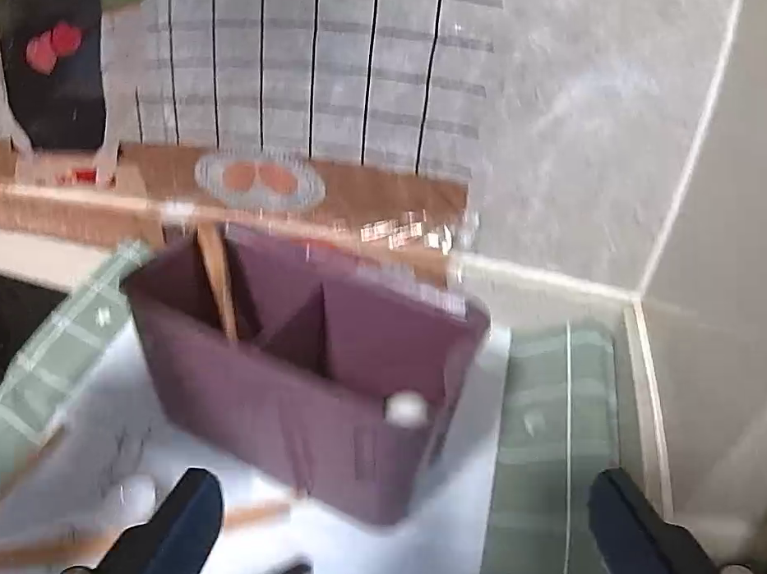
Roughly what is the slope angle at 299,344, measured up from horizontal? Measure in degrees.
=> 80 deg.
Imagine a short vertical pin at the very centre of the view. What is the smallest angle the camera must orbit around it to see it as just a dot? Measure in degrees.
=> 52 deg.
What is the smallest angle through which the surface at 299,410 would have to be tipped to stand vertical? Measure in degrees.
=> 1 deg.
